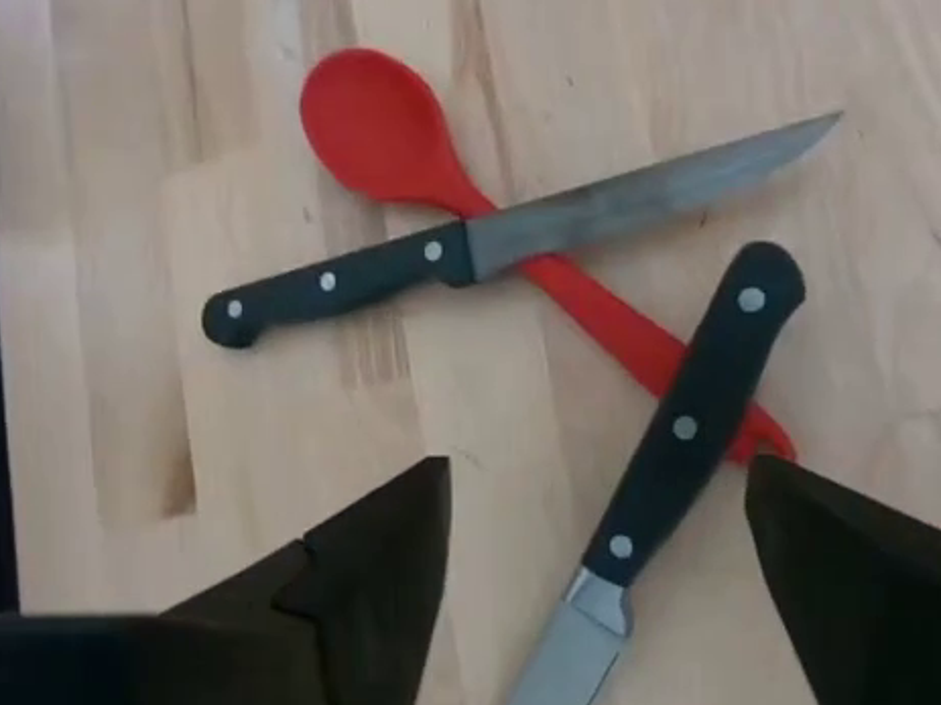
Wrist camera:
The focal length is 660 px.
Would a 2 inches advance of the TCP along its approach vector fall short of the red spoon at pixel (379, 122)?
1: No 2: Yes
2: Yes
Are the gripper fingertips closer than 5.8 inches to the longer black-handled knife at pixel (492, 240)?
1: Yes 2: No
1: Yes
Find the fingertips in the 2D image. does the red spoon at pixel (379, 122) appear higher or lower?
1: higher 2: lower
1: higher
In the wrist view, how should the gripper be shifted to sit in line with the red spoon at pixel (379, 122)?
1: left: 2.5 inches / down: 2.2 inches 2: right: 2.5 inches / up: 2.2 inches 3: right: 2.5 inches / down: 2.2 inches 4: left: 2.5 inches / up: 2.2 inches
4: left: 2.5 inches / up: 2.2 inches
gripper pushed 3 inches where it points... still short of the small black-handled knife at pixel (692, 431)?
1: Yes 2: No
2: No
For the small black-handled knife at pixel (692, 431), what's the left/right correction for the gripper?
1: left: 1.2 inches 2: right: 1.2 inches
2: right: 1.2 inches
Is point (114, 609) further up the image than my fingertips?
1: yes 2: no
2: no
